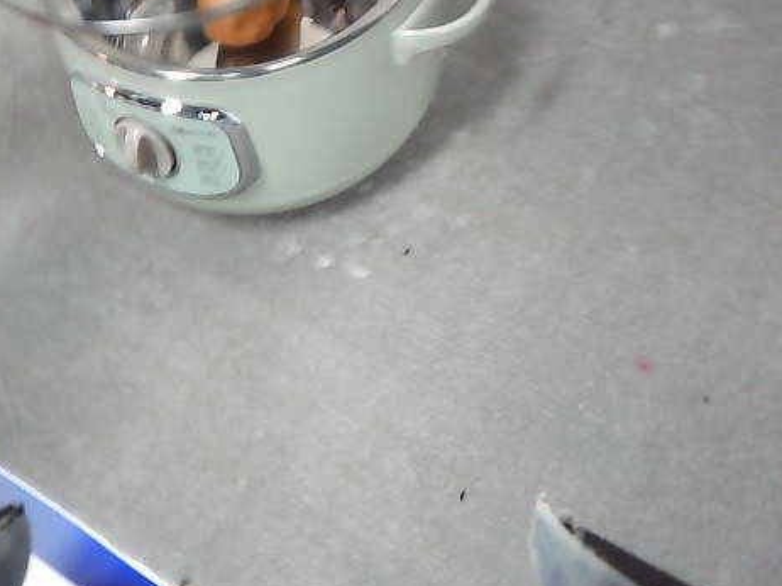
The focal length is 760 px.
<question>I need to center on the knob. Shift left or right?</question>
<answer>Left.</answer>
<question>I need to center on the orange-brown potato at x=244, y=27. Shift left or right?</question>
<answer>Left.</answer>
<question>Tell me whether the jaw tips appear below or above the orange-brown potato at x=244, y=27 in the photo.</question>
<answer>Below.</answer>
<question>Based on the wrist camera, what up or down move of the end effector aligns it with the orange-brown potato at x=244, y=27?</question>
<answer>10.3 centimetres up.</answer>
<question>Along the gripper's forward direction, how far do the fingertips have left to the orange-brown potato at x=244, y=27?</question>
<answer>41.1 centimetres.</answer>
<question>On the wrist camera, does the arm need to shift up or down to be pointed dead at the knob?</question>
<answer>Up.</answer>
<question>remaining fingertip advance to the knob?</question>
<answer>34.0 centimetres.</answer>
